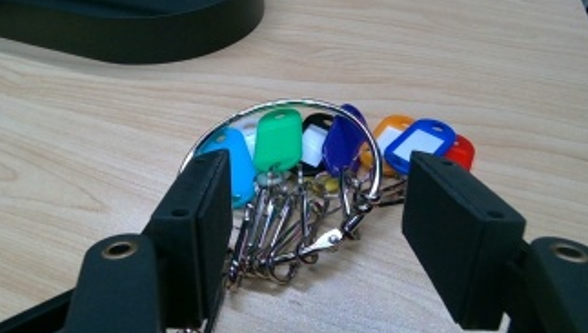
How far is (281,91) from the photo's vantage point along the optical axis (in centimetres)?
22.5

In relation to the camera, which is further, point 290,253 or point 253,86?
point 253,86

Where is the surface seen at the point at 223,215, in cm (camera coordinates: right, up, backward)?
(-1.7, -1.2, -9.3)

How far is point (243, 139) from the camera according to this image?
0.602 feet

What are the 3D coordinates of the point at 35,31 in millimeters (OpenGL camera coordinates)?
(-162, 84, -243)

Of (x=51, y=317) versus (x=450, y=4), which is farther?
(x=450, y=4)

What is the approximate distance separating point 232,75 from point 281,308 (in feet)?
0.479

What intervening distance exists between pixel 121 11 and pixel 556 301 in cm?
31.2

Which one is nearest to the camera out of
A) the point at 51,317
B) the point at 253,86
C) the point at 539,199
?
the point at 51,317

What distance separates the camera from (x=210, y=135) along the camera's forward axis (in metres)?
0.186

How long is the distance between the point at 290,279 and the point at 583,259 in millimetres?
96

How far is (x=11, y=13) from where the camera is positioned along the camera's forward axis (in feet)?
0.784

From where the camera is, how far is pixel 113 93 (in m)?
0.220

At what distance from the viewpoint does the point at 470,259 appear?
0.074 metres

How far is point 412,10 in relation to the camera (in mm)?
302

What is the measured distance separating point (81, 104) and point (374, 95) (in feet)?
0.530

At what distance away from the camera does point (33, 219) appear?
0.160m
